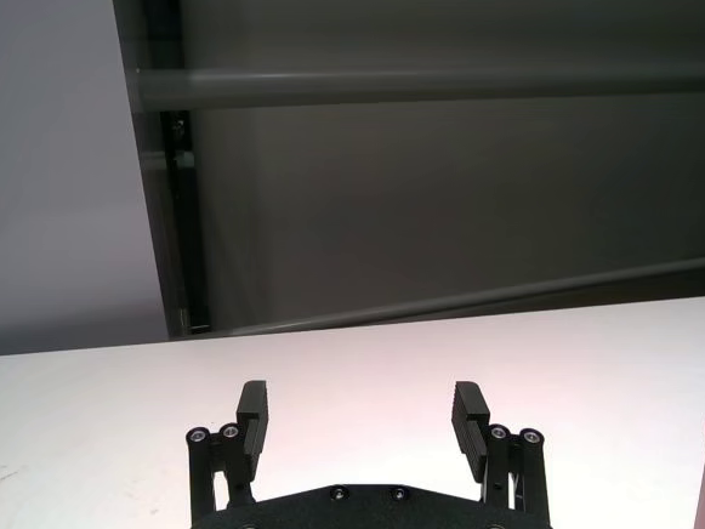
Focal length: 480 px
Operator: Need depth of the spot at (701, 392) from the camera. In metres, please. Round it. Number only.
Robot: 0.36
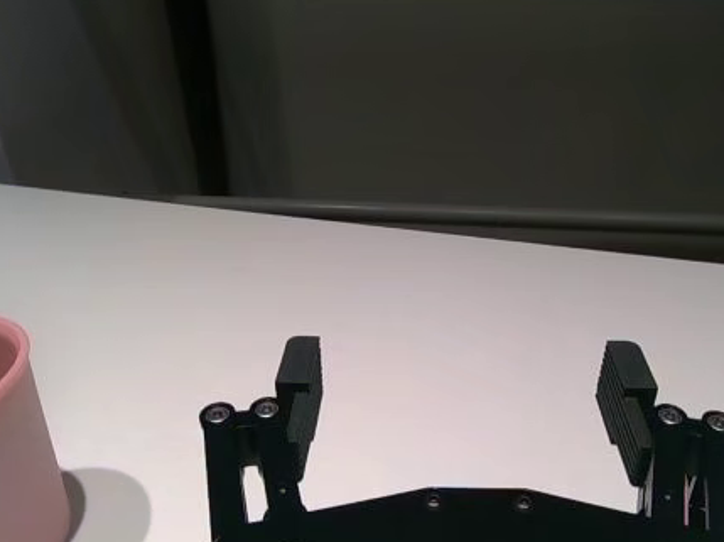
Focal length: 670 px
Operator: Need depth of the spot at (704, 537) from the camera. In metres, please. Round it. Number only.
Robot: 0.11
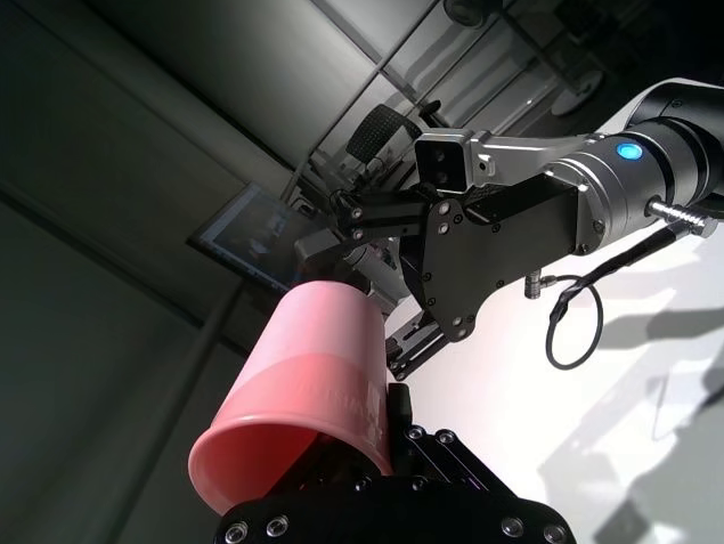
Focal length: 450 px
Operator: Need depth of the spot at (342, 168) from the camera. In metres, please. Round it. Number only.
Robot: 3.46
